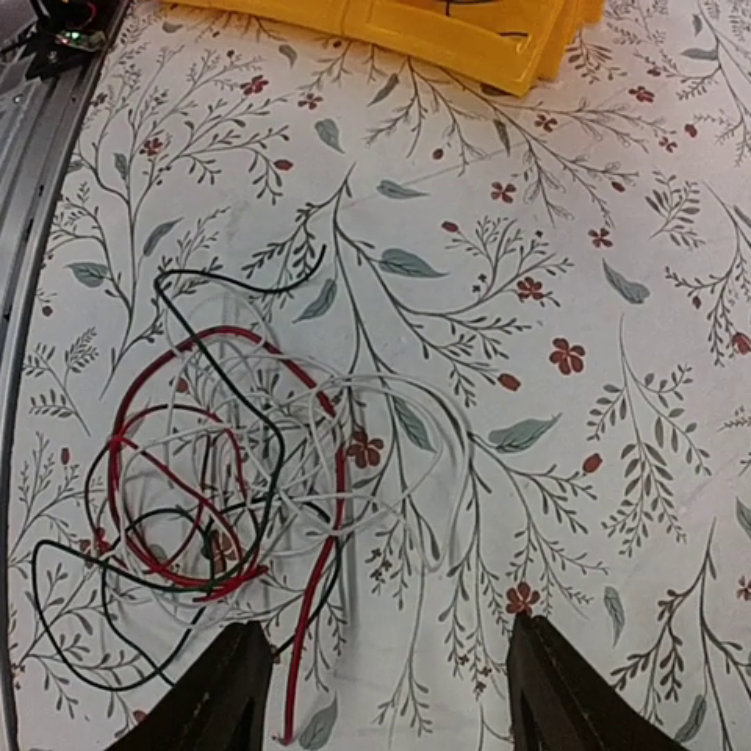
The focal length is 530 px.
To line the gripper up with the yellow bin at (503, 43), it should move 2.6 inches to the right and 5.6 inches up.
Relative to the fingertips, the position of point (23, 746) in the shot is lower.
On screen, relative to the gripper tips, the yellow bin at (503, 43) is higher.
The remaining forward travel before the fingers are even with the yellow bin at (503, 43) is 9.0 inches.
